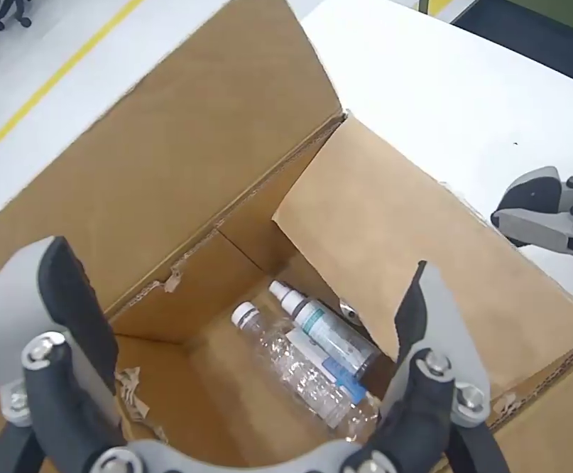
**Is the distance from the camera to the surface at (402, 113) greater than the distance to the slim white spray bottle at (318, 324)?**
Yes

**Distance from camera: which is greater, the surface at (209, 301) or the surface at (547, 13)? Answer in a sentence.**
It's the surface at (547, 13).

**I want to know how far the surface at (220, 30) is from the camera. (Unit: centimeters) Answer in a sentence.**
Its depth is about 22.6 centimeters.

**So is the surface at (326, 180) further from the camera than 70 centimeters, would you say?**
No

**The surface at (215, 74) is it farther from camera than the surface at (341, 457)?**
Yes

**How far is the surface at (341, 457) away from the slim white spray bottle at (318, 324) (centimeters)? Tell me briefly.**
Straight line: 30.0 centimeters.

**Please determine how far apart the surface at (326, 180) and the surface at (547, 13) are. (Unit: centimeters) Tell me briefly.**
Around 74.9 centimeters.

